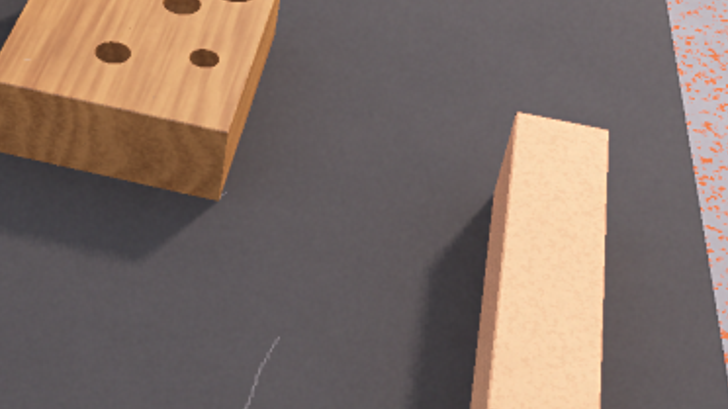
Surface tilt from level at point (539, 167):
0°
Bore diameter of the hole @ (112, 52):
15 mm
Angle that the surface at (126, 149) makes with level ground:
90°
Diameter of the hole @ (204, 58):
12 mm
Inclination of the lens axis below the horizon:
41°
